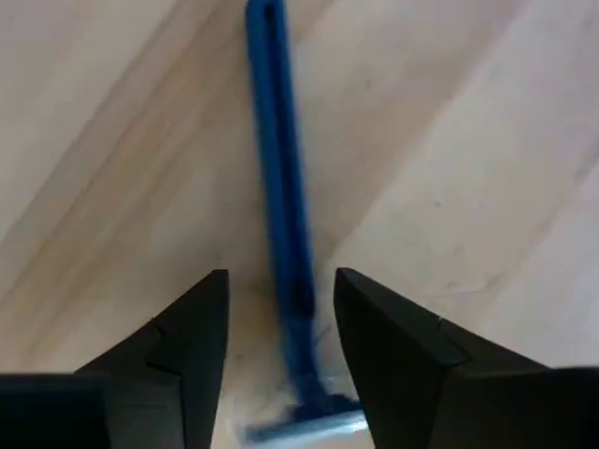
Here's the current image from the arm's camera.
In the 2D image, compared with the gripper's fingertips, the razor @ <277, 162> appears higher.
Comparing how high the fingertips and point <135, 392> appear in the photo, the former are higher.
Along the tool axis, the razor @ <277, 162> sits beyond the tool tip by 0.007 metres.
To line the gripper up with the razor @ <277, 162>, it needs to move 0.004 metres left.
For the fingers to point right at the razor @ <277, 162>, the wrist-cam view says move up.
